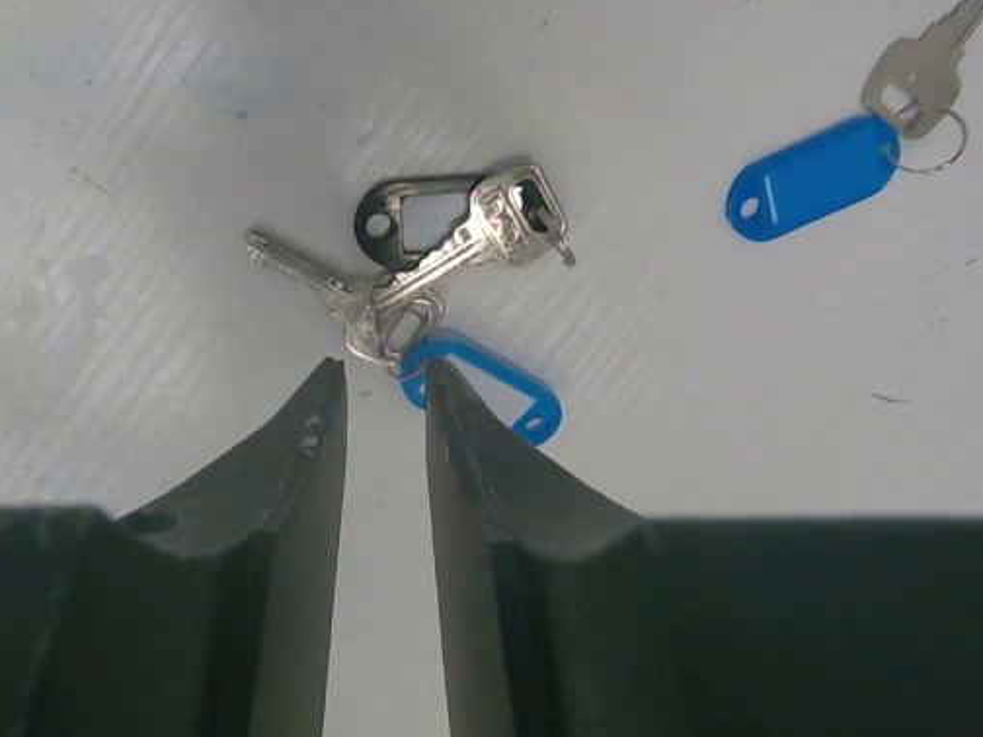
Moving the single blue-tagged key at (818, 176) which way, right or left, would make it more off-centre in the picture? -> Right.
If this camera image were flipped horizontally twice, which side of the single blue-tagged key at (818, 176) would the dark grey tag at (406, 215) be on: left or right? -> Left.
